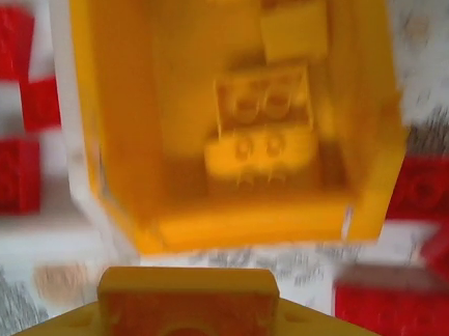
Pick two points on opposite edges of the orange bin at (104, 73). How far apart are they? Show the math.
Physical size: about 12.5 cm
Opposite edges: (78, 88), (393, 67)
Size in pixels = sqrt((393 - 78)^2 + (88 - 67)^2) = 316 px
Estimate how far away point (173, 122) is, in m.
0.242
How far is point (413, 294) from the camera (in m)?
0.202
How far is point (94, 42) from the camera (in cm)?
17.8
